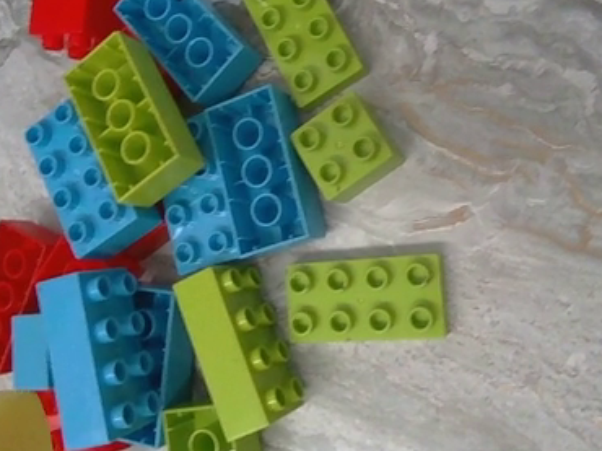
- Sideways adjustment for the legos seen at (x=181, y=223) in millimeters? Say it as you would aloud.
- Seventy millimetres to the left
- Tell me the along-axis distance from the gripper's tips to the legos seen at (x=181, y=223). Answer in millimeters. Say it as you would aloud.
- One hundred fifty-eight millimetres
